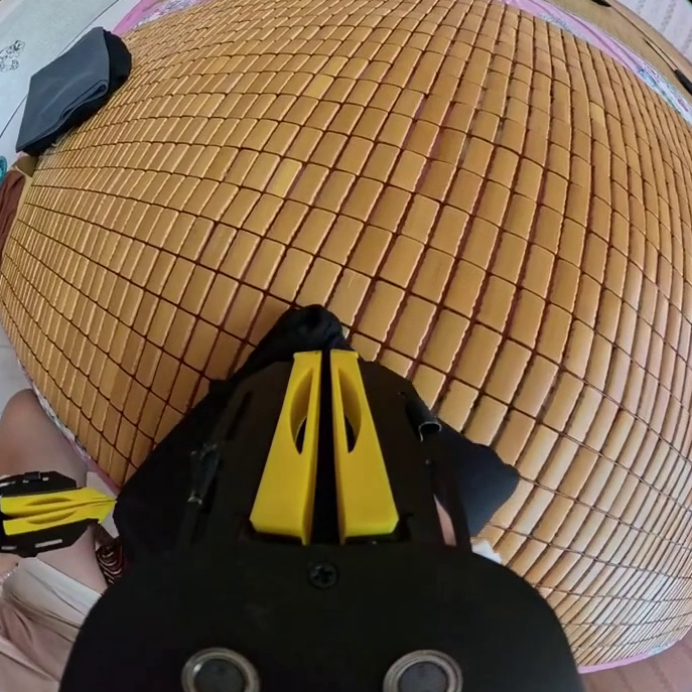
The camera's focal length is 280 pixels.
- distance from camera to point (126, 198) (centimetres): 25.7
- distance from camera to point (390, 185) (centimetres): 22.1
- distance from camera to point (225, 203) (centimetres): 23.7
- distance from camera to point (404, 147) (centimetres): 22.1
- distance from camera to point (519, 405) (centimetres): 18.8
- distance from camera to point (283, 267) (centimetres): 22.4
